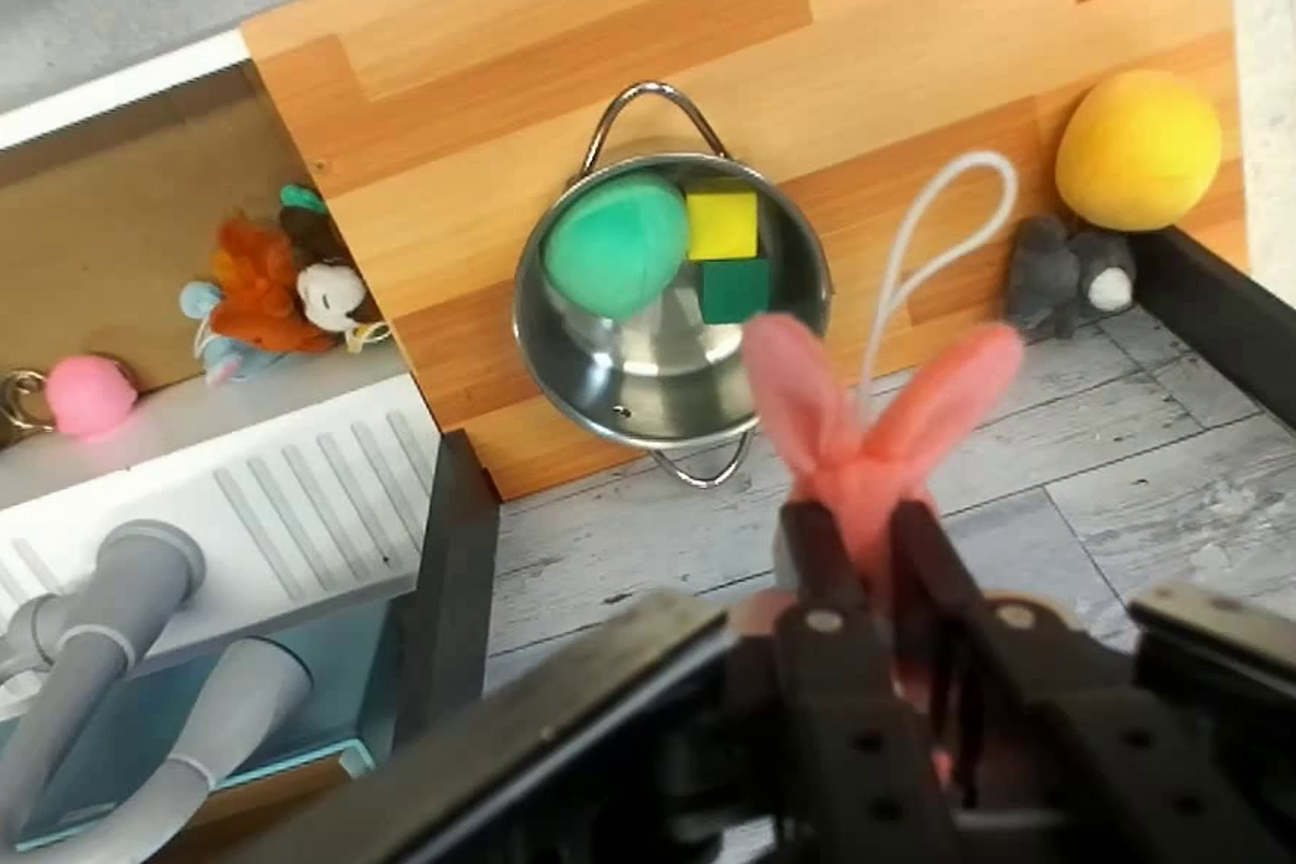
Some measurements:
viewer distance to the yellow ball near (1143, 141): 46.0 cm
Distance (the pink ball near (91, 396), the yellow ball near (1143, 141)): 52.5 cm
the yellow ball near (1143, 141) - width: 6.5 cm
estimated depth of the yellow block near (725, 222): 45.9 cm
